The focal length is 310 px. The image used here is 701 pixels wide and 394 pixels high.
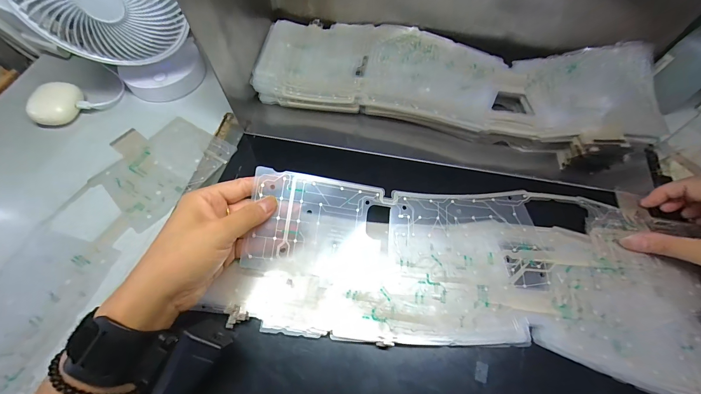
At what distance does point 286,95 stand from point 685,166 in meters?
0.458

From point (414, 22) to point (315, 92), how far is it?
15.9 cm

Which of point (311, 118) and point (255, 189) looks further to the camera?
point (311, 118)

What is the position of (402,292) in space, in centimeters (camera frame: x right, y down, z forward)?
(4.6, 8.4, 27.0)

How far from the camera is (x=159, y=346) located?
0.703ft

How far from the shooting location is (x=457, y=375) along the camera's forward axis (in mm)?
254

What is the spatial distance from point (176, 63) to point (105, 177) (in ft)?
0.547

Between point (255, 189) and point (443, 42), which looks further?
point (443, 42)

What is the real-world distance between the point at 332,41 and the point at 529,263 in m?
0.341

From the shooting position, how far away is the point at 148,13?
31.3cm

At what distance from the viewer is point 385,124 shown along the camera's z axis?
38.7cm

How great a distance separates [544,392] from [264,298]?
0.805ft

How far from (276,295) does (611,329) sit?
28.8 cm

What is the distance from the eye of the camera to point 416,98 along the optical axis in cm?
35.5

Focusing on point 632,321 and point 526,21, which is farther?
point 526,21

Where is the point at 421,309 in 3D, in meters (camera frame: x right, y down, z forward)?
(0.061, 0.097, 0.264)

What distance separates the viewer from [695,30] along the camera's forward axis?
1.090 feet

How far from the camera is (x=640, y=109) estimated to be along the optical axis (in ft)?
1.085

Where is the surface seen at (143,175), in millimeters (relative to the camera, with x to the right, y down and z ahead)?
(-234, -24, 347)

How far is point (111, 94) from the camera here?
403mm

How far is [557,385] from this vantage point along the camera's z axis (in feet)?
0.822
